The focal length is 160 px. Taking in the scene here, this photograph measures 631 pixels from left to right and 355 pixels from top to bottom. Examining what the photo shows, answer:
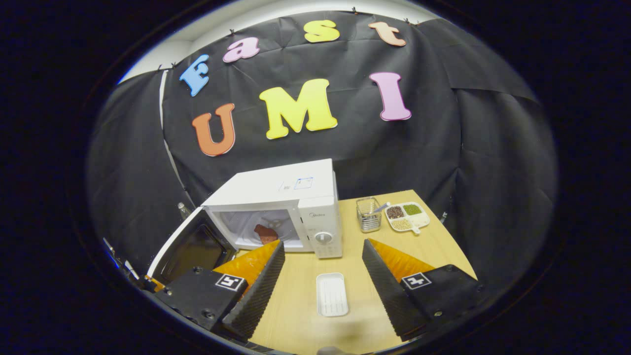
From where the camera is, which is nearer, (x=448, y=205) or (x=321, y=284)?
(x=321, y=284)

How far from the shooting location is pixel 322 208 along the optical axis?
31.8cm

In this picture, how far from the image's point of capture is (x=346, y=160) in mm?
781

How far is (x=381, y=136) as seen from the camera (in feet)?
2.309

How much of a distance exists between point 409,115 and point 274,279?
0.845 meters

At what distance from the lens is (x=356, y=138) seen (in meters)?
0.731

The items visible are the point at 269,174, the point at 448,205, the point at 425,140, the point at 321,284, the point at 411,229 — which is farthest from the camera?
the point at 448,205

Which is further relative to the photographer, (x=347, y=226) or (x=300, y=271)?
(x=347, y=226)

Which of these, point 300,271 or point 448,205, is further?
point 448,205

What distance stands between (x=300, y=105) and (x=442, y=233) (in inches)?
33.80

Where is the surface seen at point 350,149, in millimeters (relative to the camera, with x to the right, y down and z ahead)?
(163, -176, 756)

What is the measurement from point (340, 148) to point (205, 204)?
25.37 inches

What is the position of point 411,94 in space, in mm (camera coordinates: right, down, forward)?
(469, -490, 574)

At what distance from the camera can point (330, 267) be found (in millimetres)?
385

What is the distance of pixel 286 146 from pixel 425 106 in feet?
2.542

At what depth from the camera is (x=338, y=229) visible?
359 mm

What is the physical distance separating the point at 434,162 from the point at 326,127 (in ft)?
2.077

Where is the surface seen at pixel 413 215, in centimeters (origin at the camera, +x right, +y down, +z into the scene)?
(34.9, 14.6, 48.8)

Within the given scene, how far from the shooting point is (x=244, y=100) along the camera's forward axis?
2.141 feet

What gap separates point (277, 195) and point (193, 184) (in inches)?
27.48

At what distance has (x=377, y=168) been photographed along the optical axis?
0.775 metres

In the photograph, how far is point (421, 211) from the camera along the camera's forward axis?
49.5 centimetres

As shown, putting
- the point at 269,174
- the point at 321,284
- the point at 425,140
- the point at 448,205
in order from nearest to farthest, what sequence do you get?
1. the point at 321,284
2. the point at 269,174
3. the point at 425,140
4. the point at 448,205
